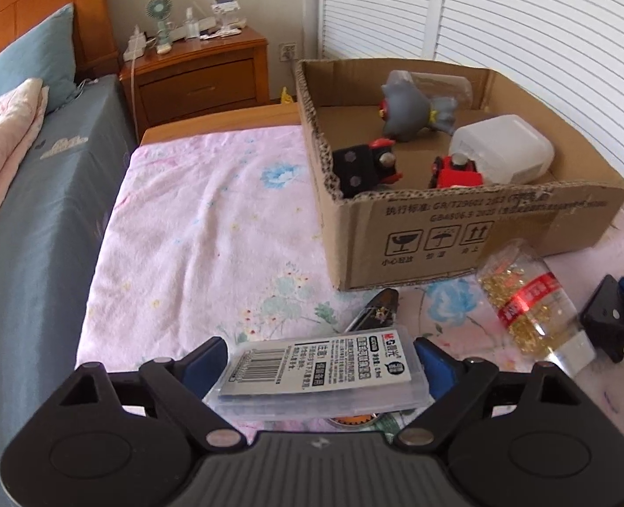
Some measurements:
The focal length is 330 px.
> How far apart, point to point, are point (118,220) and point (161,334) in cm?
about 12.8 centimeters
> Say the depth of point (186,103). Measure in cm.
about 92.3 centimeters
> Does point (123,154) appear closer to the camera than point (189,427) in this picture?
no
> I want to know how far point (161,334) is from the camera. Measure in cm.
about 18.5 centimeters
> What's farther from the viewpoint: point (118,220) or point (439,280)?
point (118,220)
